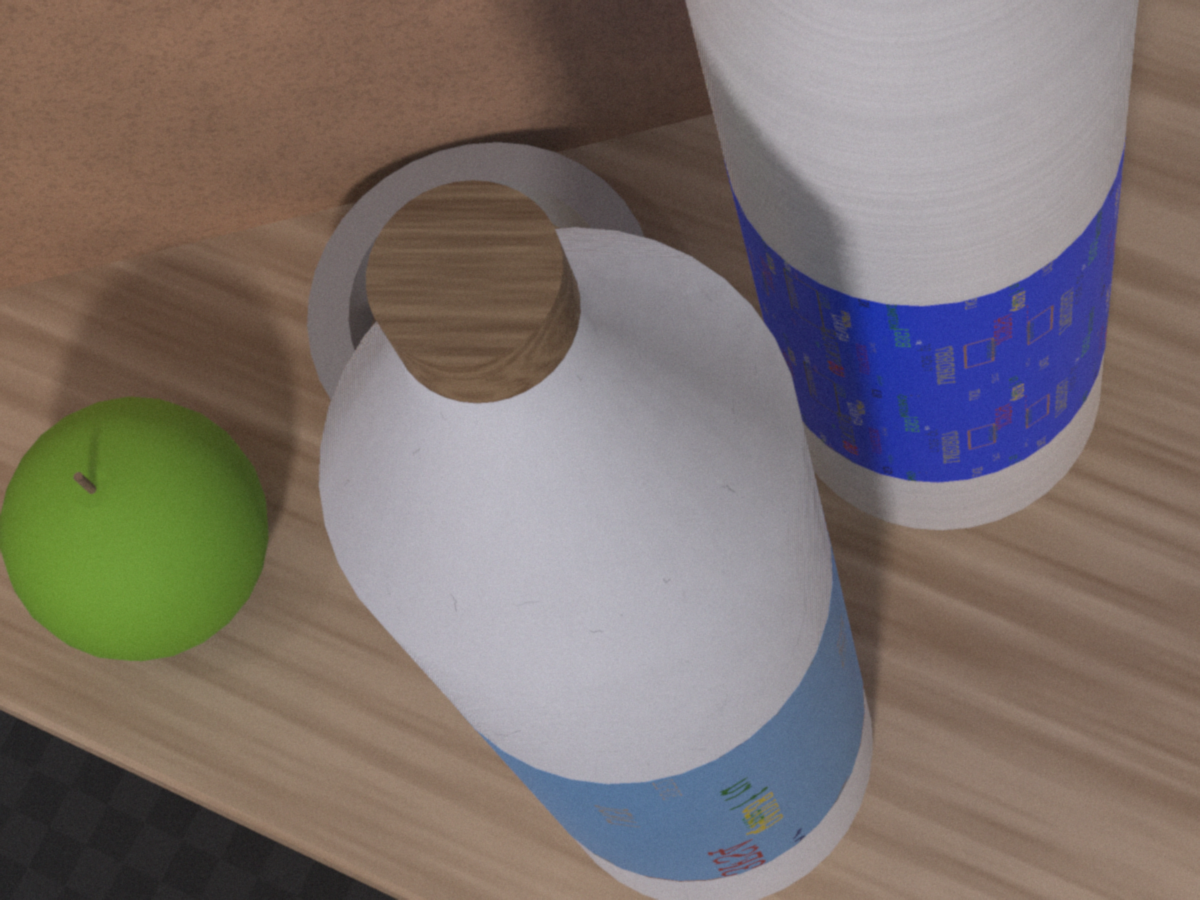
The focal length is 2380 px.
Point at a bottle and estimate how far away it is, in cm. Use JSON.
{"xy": [602, 539], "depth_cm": 39.0}
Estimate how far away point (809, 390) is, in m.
0.592
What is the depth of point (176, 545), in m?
0.623
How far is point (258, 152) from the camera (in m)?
0.679
